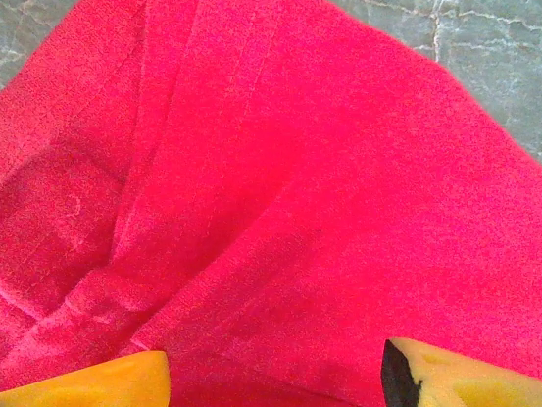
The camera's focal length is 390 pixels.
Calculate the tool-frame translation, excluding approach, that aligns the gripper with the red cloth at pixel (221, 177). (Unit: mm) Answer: Move 17 millimeters to the left and 32 millimeters up.
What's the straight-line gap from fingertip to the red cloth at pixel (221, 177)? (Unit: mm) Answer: The gap is 55 millimeters.
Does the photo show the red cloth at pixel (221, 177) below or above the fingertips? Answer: In the photo, the red cloth at pixel (221, 177) is above the fingertips.
